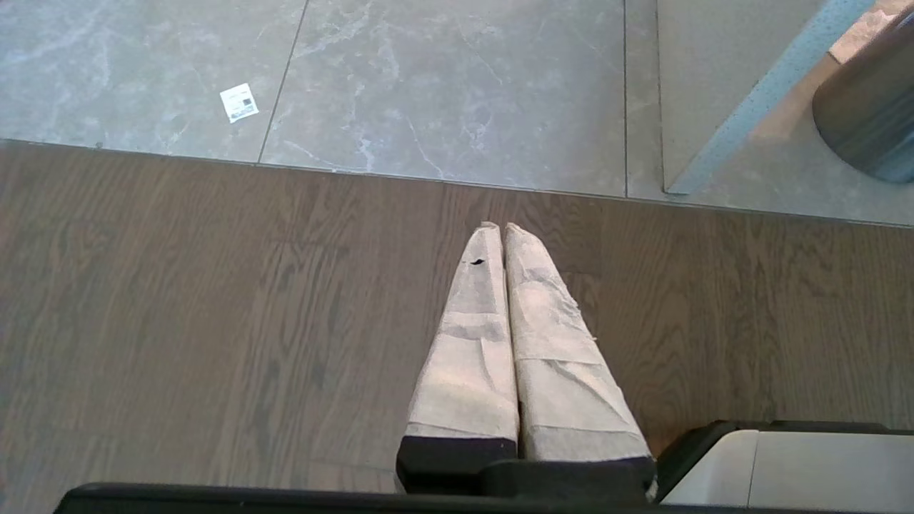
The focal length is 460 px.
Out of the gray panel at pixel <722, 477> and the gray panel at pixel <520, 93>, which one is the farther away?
the gray panel at pixel <520, 93>
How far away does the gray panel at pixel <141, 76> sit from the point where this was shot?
86.2 cm
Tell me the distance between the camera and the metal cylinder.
72.7 cm
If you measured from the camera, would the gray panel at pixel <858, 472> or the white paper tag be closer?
the gray panel
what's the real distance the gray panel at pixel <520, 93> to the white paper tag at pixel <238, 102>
51.3 cm
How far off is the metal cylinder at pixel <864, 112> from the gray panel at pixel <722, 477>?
67.7 cm
